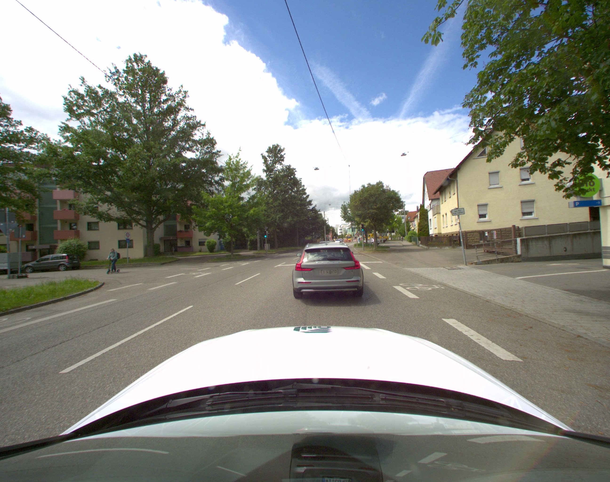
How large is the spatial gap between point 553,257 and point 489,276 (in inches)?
299

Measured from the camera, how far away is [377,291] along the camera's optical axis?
670 cm

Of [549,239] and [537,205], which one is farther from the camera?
[537,205]

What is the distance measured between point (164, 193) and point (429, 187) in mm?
39793

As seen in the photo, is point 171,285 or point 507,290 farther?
point 171,285

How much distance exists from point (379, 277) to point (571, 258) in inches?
488

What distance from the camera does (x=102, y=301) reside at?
284 inches

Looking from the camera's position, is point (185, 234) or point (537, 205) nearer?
point (537, 205)

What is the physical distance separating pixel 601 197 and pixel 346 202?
32313 mm

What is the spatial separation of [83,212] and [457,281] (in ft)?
119

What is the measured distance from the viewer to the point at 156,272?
15230 millimetres

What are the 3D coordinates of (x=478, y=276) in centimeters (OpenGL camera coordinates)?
(646, -139, -872)

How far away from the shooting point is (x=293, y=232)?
57394mm

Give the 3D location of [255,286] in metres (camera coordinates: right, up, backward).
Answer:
(-1.92, -1.66, -8.13)

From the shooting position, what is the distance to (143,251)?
33525 mm

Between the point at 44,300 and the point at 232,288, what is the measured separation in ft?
18.6

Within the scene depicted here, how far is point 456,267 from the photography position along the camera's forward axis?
35.4ft

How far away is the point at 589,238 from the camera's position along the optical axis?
43.0 ft

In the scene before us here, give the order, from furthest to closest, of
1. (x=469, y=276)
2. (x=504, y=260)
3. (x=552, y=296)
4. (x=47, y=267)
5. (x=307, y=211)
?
(x=307, y=211) → (x=47, y=267) → (x=504, y=260) → (x=469, y=276) → (x=552, y=296)

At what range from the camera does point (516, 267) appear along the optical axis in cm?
1002

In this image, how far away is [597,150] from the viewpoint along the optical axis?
4589mm

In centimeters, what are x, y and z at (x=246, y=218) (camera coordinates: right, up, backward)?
(-709, 242, -2577)

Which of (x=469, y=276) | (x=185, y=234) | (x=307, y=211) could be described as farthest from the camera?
(x=307, y=211)
